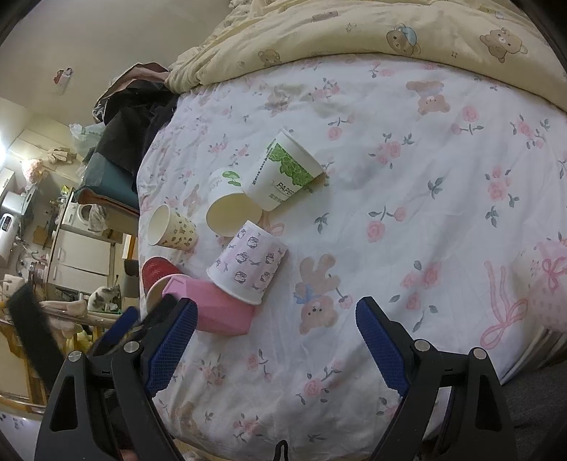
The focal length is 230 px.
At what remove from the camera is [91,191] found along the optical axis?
464 millimetres

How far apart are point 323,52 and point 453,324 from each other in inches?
17.07

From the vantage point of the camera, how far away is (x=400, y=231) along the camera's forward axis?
189 mm

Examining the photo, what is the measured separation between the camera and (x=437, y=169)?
0.582 ft

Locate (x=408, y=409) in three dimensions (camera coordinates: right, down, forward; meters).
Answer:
(0.036, 0.050, 0.041)

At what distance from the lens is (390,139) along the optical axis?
218 millimetres

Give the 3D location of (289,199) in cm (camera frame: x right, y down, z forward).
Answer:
(0.8, -3.8, 27.7)

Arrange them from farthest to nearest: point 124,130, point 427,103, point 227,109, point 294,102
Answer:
point 124,130 → point 227,109 → point 294,102 → point 427,103

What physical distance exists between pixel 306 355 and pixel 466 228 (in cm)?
18.9

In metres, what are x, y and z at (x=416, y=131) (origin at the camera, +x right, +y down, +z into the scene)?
(0.146, -0.110, 0.199)

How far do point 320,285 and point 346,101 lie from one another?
242mm

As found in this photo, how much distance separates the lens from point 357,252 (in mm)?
210

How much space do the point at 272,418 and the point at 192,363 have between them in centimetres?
15.8

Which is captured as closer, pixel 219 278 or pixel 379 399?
pixel 379 399

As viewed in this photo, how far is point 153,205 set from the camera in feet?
1.637

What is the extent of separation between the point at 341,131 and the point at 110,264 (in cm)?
288.0

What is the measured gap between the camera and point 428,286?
0.505 feet

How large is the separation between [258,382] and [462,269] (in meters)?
0.237

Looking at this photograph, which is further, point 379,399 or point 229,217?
point 229,217

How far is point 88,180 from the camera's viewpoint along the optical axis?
1.504 feet

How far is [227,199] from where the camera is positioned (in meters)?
0.256

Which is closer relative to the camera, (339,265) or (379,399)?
(379,399)

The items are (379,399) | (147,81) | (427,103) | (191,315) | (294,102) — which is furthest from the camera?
(147,81)
